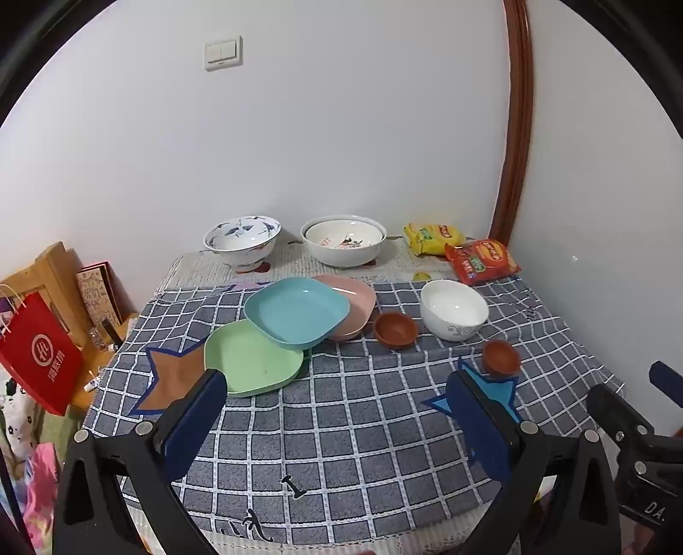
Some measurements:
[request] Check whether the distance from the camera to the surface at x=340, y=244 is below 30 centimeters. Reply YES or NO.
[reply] NO
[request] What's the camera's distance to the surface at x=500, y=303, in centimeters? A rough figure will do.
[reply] 48 centimeters
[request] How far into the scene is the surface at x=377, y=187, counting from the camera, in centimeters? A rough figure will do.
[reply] 64 centimeters
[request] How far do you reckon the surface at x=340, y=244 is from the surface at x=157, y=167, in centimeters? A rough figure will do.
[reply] 54 centimeters
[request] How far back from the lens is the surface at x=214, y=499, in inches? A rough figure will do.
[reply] 8 inches
